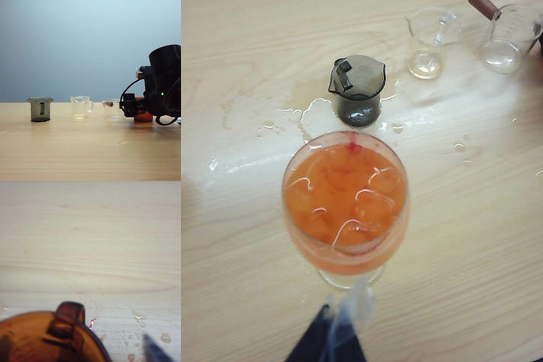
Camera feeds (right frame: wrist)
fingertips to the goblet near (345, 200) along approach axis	9.8 cm.
